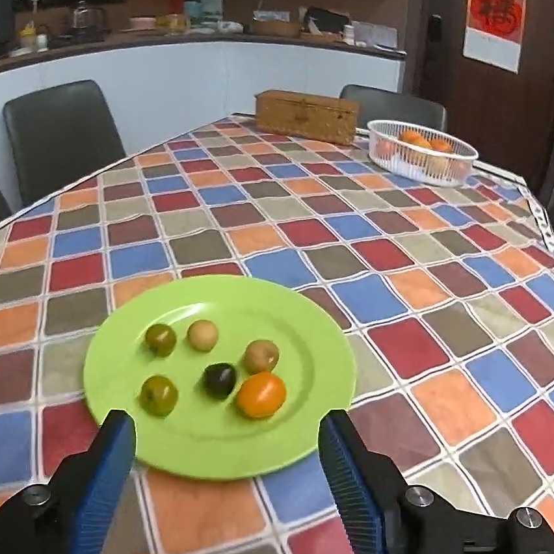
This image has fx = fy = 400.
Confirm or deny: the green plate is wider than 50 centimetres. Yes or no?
No
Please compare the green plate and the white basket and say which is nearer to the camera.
Going with the green plate.
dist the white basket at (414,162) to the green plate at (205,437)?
I'd say 72.0 centimetres.
